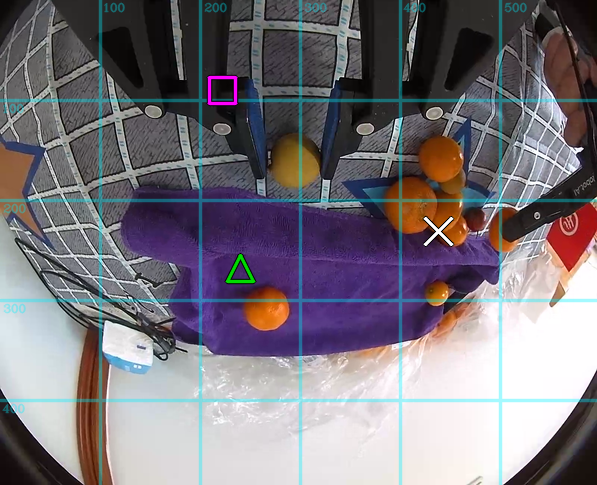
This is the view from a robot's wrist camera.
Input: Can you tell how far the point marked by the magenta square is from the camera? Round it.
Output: I'd estimate 6 cm.
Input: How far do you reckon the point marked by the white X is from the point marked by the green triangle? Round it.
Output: About 17 cm, straight-line.
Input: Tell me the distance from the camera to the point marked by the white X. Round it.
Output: 16 cm.
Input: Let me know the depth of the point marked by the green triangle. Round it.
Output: 19 cm or so.
